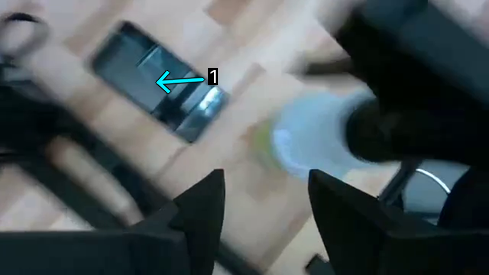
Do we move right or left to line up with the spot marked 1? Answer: left
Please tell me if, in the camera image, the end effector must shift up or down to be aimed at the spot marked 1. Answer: up
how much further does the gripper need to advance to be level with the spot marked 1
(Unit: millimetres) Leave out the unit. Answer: 213
